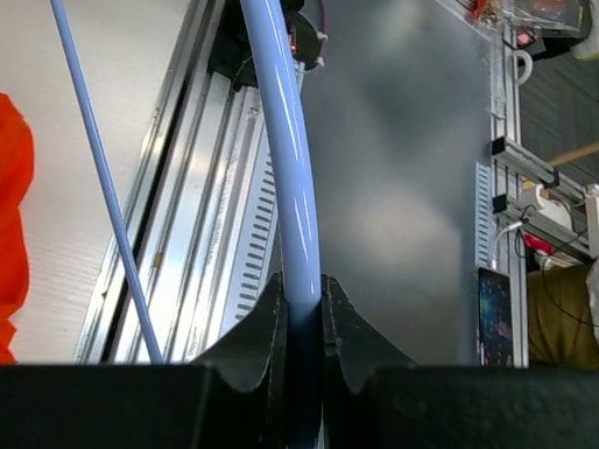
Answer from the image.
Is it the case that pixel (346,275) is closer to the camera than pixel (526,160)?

Yes

